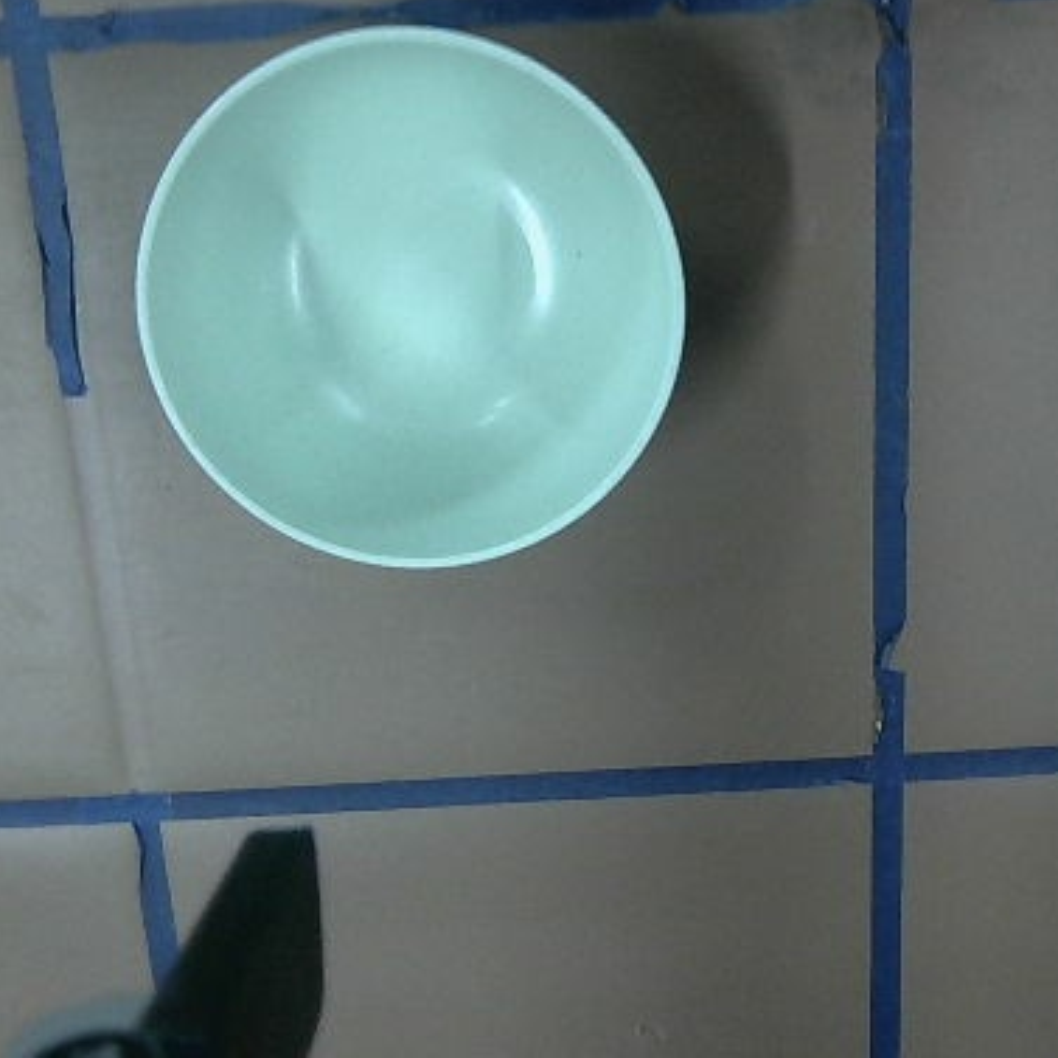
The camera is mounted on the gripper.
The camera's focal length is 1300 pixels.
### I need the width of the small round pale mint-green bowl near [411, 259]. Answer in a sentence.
The small round pale mint-green bowl near [411, 259] is roughly 13 cm across.

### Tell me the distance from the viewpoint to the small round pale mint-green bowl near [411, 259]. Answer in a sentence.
From where the picture was taken, the small round pale mint-green bowl near [411, 259] is about 36 cm away.

